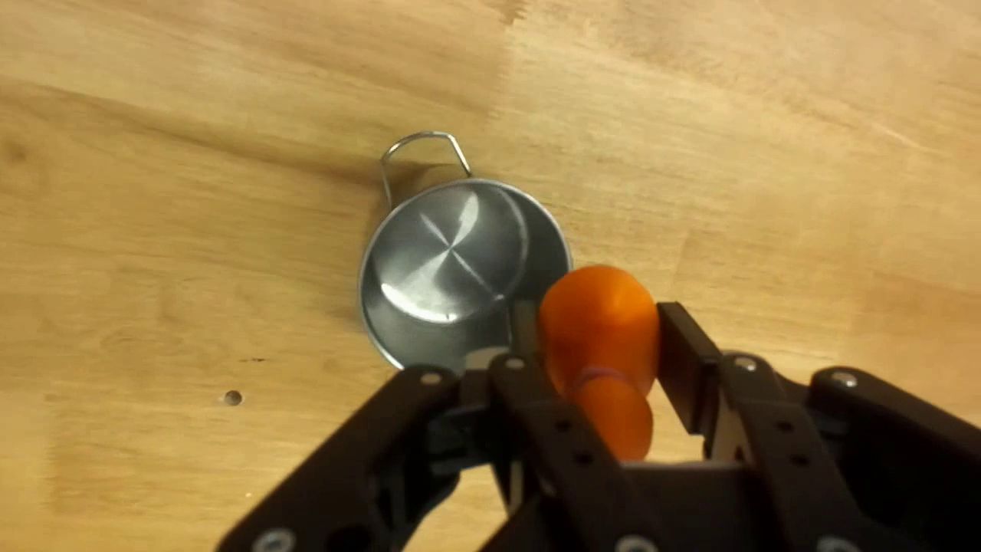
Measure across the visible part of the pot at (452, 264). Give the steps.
Physical span ≈ 9.9 cm
Edges: (375, 344), (500, 181)
Apparent span = √((500 - 375)² + (344 - 181)²) = 205 px
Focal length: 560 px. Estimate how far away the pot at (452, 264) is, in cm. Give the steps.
Distance = focal length × physical span / apparent span = 560 × 9.9 / 205 = 27.0 cm
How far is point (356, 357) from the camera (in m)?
0.311
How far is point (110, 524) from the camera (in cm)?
31.5
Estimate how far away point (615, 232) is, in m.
0.318
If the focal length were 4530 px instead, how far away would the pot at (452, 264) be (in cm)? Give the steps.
Distance = focal length × physical span / apparent span = 4530 × 9.9 / 205 = 218.8 cm
